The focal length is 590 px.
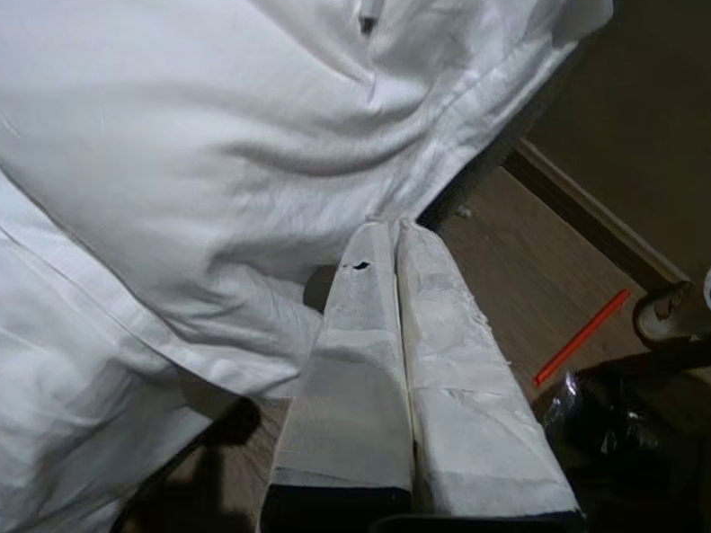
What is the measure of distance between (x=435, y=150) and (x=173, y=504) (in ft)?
2.119

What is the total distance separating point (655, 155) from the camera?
77.0 cm

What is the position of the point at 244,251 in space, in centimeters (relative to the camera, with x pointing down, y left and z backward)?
(-0.7, 5.5, -28.2)

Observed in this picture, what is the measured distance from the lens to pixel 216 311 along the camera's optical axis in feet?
0.968

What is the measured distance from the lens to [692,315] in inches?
32.04

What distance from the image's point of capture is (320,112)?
0.939 ft

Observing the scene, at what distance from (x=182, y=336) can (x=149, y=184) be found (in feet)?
0.315

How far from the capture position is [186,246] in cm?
26.5

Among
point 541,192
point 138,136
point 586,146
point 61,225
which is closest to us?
point 138,136

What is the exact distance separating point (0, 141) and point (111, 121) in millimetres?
53

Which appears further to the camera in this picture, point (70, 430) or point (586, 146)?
point (586, 146)

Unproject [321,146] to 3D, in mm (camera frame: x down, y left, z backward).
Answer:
(-61, 18, -294)

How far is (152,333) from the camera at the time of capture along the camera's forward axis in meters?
0.308

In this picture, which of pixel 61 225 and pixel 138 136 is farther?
pixel 61 225

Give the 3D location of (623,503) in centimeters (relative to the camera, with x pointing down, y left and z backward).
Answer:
(34.6, -38.8, -84.3)

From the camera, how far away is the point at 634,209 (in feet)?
2.874

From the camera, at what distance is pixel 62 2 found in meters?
0.247

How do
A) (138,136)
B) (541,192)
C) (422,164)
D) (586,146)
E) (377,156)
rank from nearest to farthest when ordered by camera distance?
(138,136) → (377,156) → (422,164) → (586,146) → (541,192)

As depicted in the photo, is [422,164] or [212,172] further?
[422,164]

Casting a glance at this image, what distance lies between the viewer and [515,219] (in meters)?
0.983

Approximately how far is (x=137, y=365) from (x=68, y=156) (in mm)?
119

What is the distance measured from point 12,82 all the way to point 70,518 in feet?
0.916

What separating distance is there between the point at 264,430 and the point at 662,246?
2.161 feet
